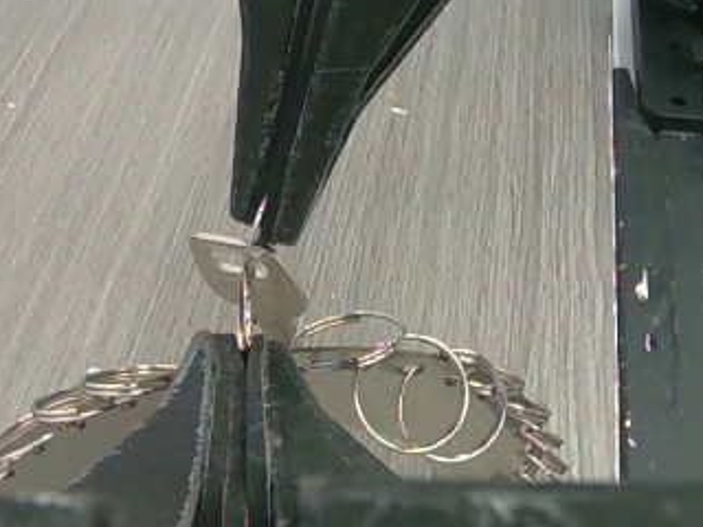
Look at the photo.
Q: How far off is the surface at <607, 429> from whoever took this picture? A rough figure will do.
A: From the lens, the surface at <607, 429> is about 30 cm away.
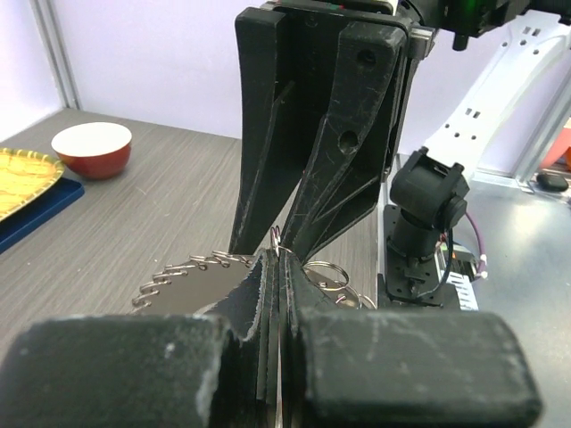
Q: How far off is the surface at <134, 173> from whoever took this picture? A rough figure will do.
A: From the lens, the surface at <134, 173> is about 61 cm away.
